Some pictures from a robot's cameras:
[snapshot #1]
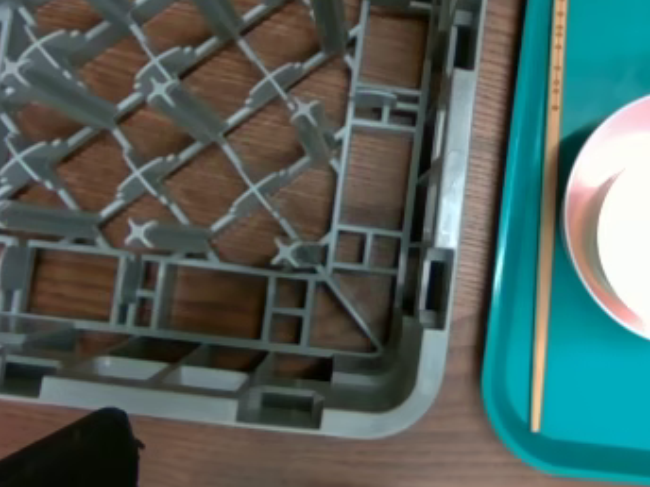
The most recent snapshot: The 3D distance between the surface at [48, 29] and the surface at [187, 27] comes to 0.069 m.
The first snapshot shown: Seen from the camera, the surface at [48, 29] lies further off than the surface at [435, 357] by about 0.114 m.
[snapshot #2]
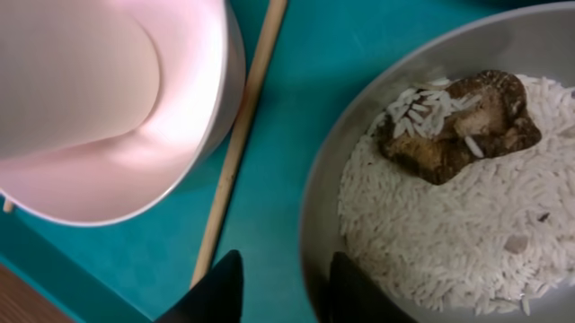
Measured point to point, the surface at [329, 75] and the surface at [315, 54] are 0.011 m apart.
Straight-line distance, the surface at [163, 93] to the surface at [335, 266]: 0.108 m.
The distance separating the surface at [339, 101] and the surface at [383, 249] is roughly 0.062 m.
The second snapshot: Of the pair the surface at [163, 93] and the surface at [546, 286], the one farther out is the surface at [163, 93].
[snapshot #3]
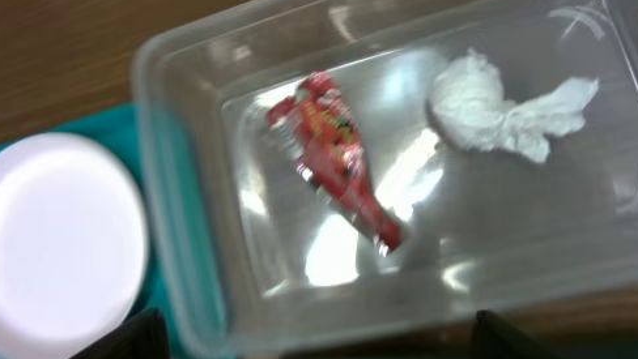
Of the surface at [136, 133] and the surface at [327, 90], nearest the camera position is the surface at [327, 90].
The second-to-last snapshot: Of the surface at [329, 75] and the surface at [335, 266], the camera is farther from the surface at [329, 75].
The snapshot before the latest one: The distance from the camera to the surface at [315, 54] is 0.123 m.
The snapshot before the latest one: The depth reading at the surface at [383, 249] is 0.109 m.
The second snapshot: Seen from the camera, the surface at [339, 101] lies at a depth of 0.123 m.
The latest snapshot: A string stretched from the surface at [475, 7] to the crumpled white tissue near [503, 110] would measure 0.086 m.
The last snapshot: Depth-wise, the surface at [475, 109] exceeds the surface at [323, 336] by 0.062 m.
